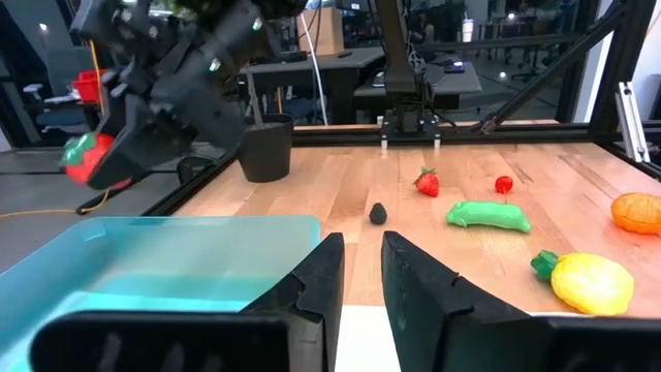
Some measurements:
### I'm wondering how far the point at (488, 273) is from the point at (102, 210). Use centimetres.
~292.3 cm

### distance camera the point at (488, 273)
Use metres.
I'd estimate 0.338 m.

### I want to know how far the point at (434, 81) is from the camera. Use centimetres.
Roughly 108.0 cm.

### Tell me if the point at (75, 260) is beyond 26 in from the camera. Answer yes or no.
no

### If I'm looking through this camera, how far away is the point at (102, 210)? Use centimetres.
It's 253.7 cm away.

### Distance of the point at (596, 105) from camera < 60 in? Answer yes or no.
yes

